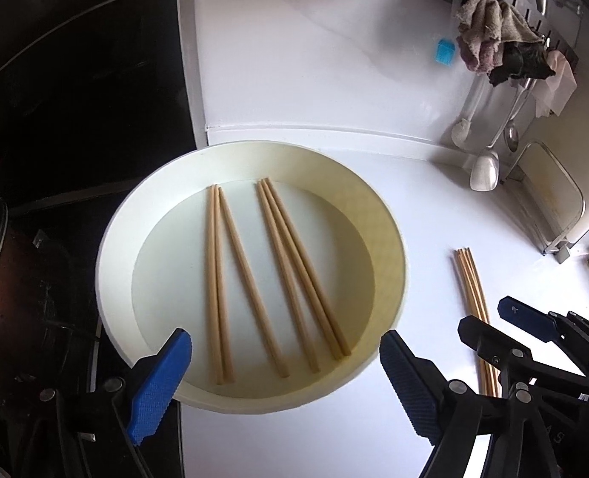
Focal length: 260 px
<question>Give me the range from the camera to the spot at pixel (167, 108). Report lengths in inches. Digits only.</question>
<answer>10.5</answer>
<question>Give me the range from the camera to the spot at pixel (444, 404). Report lengths in inches. Digits only.</question>
<answer>2.3</answer>
<question>Give me the range from the camera to the spot at pixel (233, 337). Report lengths in inches. Digits only.</question>
<answer>8.2</answer>
<question>Give me the range from the camera to the round tray seen at (388, 240). Report lengths in inches. Digits only.</question>
<answer>9.6</answer>
<question>Give me the range from the camera to the spot at pixel (236, 326). Report lengths in inches. Digits only.</question>
<answer>8.5</answer>
<question>Give me the range from the camera to the spot at pixel (152, 232). Report lengths in inches. Digits only.</question>
<answer>10.5</answer>
